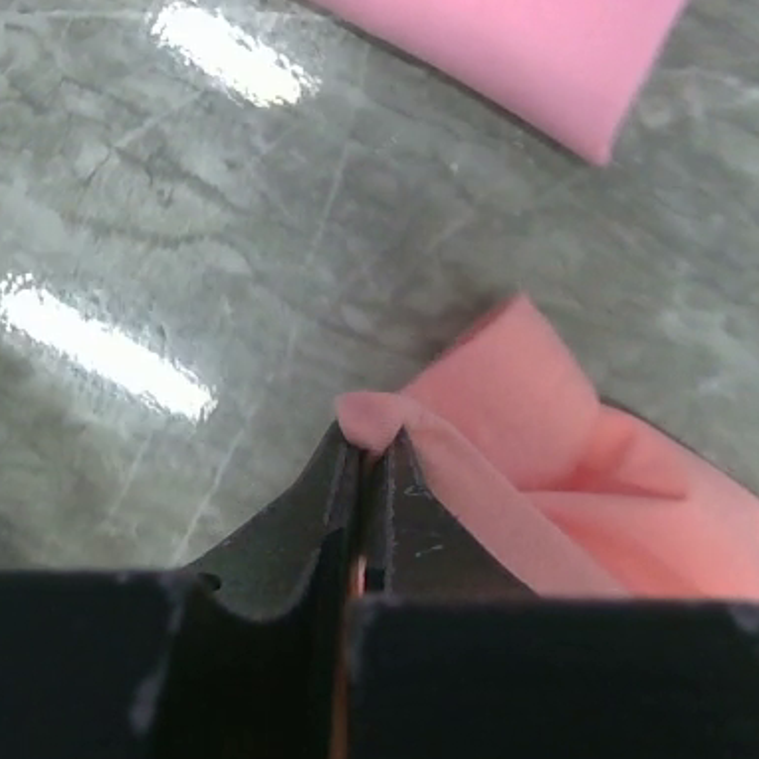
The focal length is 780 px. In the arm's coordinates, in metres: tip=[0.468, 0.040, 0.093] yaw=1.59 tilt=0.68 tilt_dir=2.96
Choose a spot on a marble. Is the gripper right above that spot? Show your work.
Marble: at (117, 207)
Spot straight below the gripper: (347, 353)
Error right in the picture ≈ -0.060 m
Error up in the picture ≈ 0.041 m
Picture right, in the arm's axes = (cos(yaw), sin(yaw)) = (cos(1.59), sin(1.59)) = (-0.019, 1.000)
Picture up, in the arm's axes = (-sin(yaw), cos(yaw)) = (-1.000, -0.019)
Move = error right × picture right + error up × picture up = -0.060 × (-0.019, 1.000) + 0.041 × (-1.000, -0.019) = (-0.040, -0.061) m
New position = tip + move = (0.468, 0.040) + (-0.040, -0.061) = (0.428, -0.021) m
Distance to move = √((-0.040)² + (-0.061)²) = 0.073 m
Lined up (within 0.02 m)? 0.073 ≥ 0.02, so no
